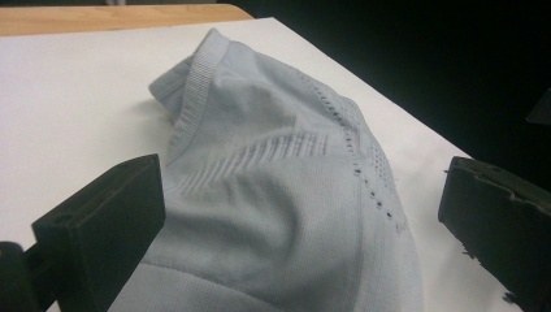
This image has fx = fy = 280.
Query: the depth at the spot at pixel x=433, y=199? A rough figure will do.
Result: That's 28cm.
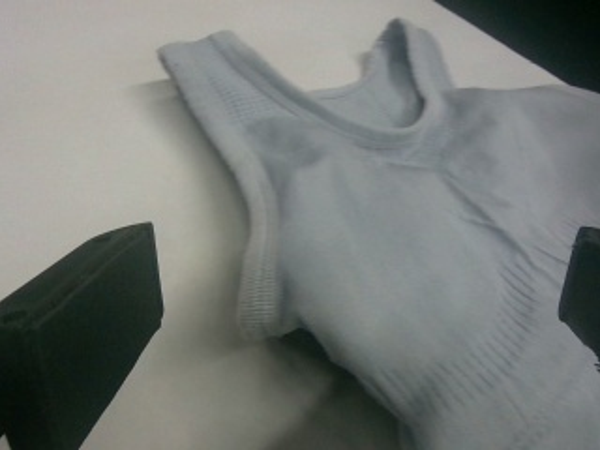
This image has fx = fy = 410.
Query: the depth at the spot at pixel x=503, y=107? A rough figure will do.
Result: That's 25cm.
